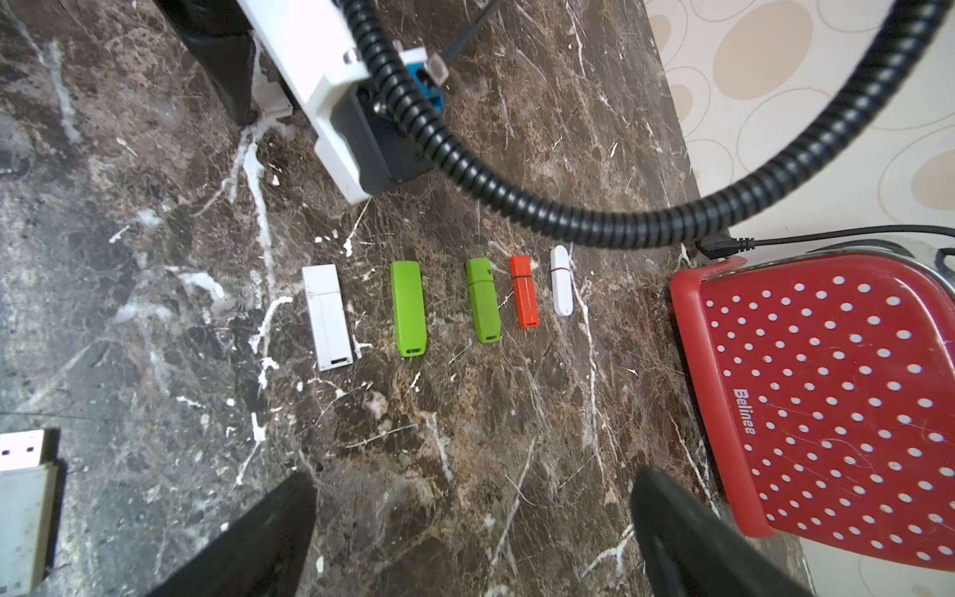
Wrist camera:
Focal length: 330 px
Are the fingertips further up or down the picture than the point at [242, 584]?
up
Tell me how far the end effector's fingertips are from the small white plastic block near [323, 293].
~141 millimetres
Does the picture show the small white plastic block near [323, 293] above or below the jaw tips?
above
